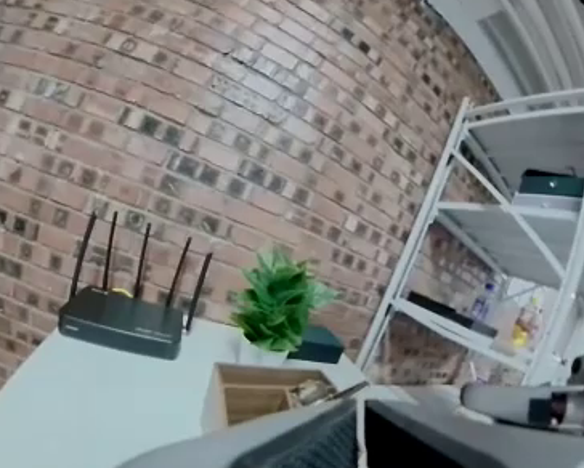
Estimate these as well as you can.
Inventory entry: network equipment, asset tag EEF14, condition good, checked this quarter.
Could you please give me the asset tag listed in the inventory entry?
EEF14
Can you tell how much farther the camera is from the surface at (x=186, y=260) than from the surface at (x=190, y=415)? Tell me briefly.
Around 35.9 centimetres deeper.
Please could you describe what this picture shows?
A tilted view of a white tabletop holding a black router with several antennas, a leafy green plant and an open wooden box, with a brick wall behind and a white shelving unit to the right.
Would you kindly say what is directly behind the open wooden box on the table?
A green leafy plant
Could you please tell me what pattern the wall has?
A brick pattern
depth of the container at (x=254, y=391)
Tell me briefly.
Around 28.2 centimetres.
